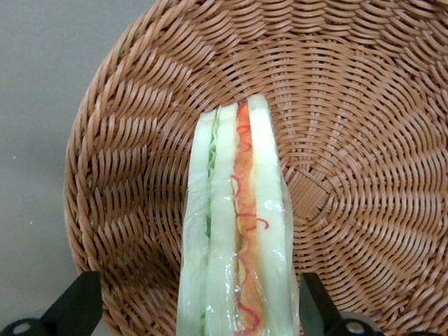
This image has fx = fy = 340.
(1) How should I move — left/right, up/down — so the gripper aims at the basket located at (383, 130)? Use cm. Tell me briefly.
Solution: That's 11.7 centimeters to the right and 6.7 centimeters up.
(2) Along the tool's pointing axis, how far past the tip is the basket located at (383, 130)? Use cm. Tell me briefly.
Solution: Still 7.5 centimeters.
